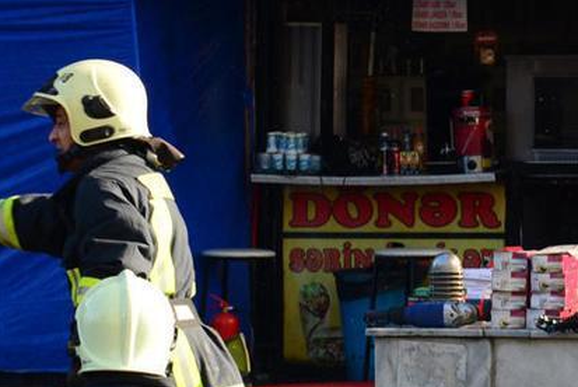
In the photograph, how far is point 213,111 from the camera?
24.1 metres

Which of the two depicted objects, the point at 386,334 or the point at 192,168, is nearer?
the point at 386,334

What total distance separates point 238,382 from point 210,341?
0.15 meters

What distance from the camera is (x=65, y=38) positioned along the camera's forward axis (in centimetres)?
2237

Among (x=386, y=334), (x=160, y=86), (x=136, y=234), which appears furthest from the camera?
(x=160, y=86)

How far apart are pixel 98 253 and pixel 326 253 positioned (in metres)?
13.9

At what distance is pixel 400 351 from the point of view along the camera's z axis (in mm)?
18312

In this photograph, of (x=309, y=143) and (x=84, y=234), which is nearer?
(x=84, y=234)

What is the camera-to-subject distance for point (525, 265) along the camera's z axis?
1831 centimetres

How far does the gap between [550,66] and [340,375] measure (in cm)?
244

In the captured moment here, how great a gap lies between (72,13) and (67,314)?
194 cm

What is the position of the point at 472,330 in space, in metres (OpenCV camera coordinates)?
(0.87, 0.65, 18.17)

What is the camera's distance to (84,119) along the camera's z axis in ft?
38.4

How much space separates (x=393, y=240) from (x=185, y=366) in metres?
13.6

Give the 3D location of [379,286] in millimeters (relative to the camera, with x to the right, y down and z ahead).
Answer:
(558, 571, 23482)

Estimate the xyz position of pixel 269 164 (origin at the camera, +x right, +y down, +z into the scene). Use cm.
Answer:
(-12, -18, 2425)

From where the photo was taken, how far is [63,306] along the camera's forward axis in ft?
75.3

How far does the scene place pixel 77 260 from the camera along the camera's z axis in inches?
443

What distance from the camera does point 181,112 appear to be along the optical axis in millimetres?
23326

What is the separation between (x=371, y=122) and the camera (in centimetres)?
2537

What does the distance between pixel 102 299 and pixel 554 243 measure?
53.4 feet

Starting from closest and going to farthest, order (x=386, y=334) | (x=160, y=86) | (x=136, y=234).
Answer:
(x=136, y=234) < (x=386, y=334) < (x=160, y=86)
